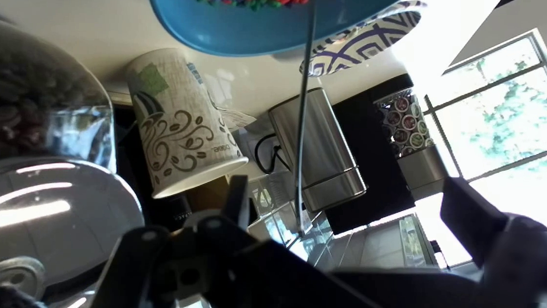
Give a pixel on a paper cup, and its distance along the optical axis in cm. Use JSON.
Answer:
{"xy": [180, 122], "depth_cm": 28.9}

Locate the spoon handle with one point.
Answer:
(301,132)

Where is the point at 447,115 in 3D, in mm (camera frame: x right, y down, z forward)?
(1910, -425, 3902)

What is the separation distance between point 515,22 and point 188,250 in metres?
4.389

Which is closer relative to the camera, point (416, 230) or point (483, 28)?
point (416, 230)

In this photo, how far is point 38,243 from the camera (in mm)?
146

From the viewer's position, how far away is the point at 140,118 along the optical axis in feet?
0.999

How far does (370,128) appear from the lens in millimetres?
925

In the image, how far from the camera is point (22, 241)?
0.139m

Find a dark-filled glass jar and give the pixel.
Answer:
[25, 88]

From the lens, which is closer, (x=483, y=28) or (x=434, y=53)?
(x=434, y=53)

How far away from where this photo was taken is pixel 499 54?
366.2cm

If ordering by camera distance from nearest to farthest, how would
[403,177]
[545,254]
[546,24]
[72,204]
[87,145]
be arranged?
[545,254] < [72,204] < [87,145] < [403,177] < [546,24]

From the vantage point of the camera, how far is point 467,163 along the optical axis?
12.687ft

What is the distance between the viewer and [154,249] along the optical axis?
10.2cm

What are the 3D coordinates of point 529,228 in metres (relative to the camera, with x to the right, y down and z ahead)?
(0.081, 0.024, 0.112)

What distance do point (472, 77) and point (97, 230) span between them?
430.7cm

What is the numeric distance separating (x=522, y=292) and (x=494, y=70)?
434.4 centimetres

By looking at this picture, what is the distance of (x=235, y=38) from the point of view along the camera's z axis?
0.201 m

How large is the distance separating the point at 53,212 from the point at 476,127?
432.0cm
